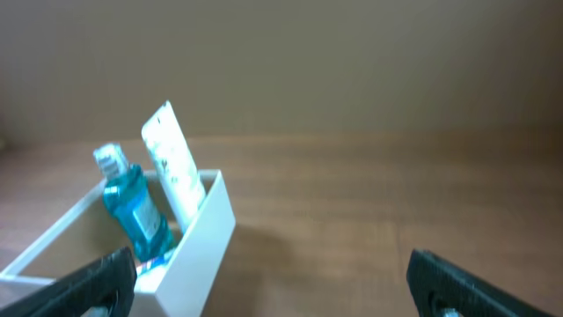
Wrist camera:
**Question:** Estimate how far the blue mouthwash bottle sits to the left or right of the gripper tips. (Unit: metres)
**Answer:** left 0.185

**Question:** How far is it from the fingertips to the box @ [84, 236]? (Unit: metres) Number only.
**Answer:** 0.402

**Question:** If the end effector travels 0.1m straight along where it's pointed, does it stop short of the blue mouthwash bottle? (yes/no)
**Answer:** Yes.

